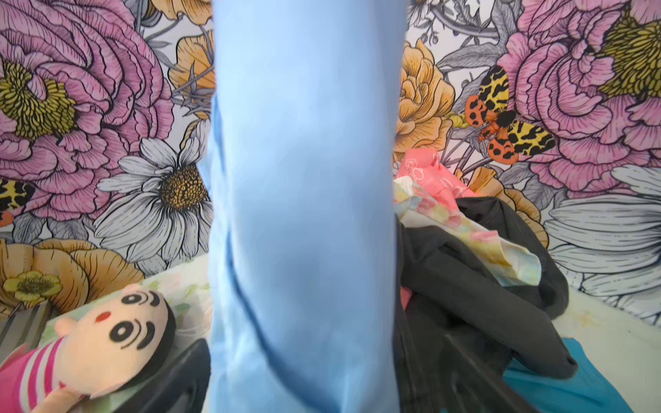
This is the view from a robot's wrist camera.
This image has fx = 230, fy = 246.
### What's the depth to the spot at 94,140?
Roughly 0.382 m

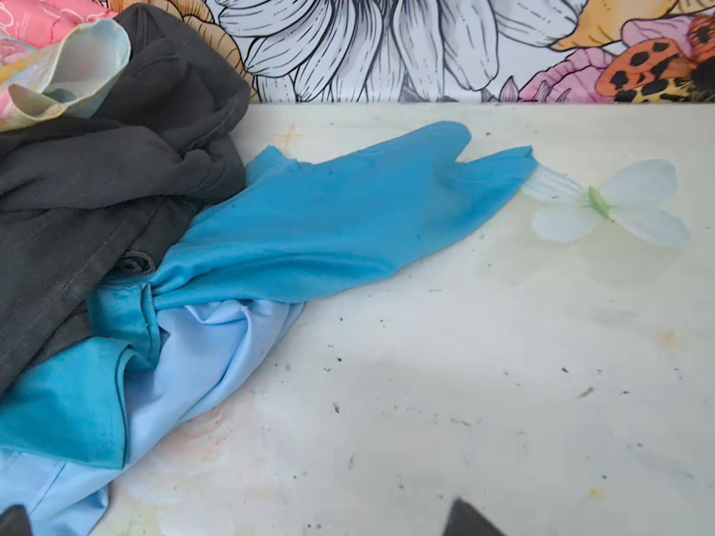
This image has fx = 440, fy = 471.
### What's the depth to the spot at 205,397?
Roughly 0.241 m

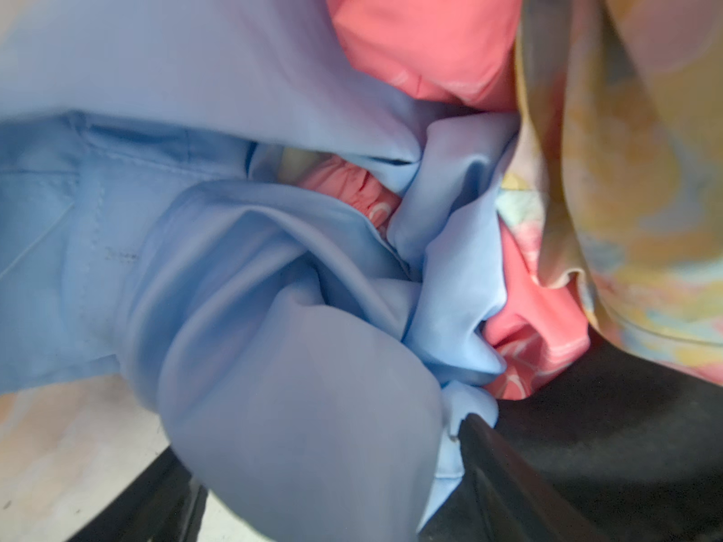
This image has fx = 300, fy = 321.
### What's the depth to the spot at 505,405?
Roughly 0.142 m

